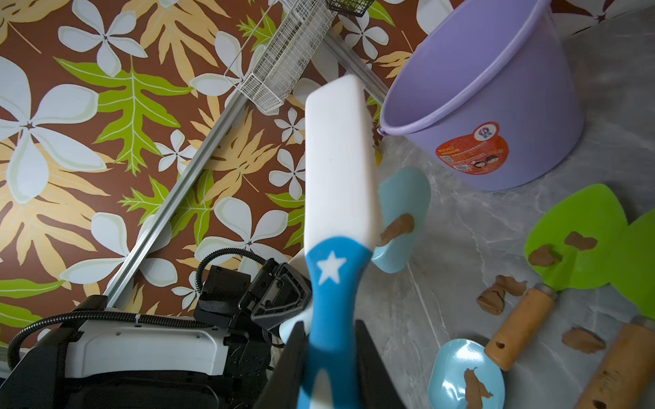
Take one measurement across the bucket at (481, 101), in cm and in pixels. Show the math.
Actual size ≈ 23.3 cm
Edges: (423, 42), (580, 134)
Apparent size = √((580 - 423)² + (134 - 42)²) = 182 px
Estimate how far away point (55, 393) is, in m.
0.262
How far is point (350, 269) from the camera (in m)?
0.084
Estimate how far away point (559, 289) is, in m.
0.229
